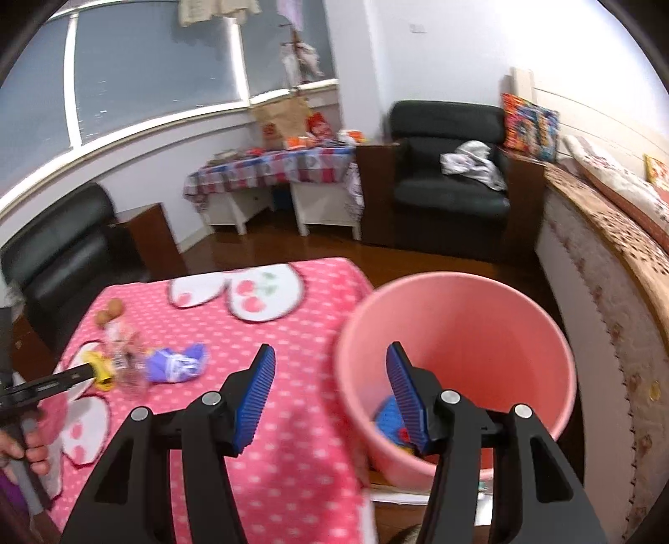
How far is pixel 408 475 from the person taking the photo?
5.42 inches

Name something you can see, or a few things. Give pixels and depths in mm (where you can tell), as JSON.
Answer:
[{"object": "pink bucket", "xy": [460, 317], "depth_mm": 287}, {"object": "bed", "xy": [618, 234]}, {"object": "black armchair", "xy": [447, 179], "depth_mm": 1083}]

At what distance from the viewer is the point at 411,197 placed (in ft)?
3.55

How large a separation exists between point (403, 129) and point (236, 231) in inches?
54.75

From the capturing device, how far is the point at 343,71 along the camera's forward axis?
1.31m

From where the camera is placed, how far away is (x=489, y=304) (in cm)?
25.9

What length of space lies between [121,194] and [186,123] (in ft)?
2.35

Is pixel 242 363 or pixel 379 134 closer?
pixel 242 363

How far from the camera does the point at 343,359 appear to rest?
20.0 centimetres

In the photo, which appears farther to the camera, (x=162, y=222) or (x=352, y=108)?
(x=352, y=108)

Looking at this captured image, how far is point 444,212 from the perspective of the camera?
1063 mm

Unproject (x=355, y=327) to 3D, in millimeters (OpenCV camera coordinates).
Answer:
(21, 39, 231)

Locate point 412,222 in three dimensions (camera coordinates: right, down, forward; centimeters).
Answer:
(38.2, -29.3, 116.8)

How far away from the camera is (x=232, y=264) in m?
1.46

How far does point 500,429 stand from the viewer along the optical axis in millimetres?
61

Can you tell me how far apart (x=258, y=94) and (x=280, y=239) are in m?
1.47

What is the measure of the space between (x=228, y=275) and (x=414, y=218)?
99.2 centimetres

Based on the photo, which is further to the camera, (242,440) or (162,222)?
(162,222)
